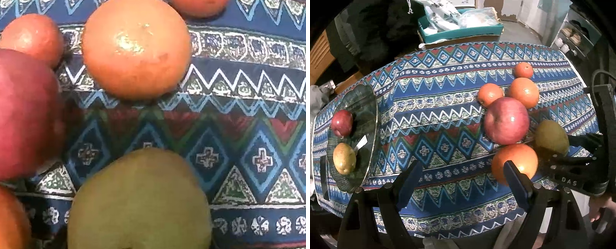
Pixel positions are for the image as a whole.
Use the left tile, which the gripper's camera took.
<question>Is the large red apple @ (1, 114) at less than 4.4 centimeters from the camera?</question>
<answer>no</answer>
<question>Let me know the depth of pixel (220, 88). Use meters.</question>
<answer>0.171 meters</answer>
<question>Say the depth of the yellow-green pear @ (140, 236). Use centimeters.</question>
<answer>7.8 centimeters</answer>
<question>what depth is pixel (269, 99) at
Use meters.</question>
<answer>0.168 meters</answer>
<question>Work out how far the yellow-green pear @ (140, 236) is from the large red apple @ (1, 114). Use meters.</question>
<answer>0.077 meters</answer>
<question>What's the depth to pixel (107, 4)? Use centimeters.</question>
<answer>13.6 centimeters</answer>
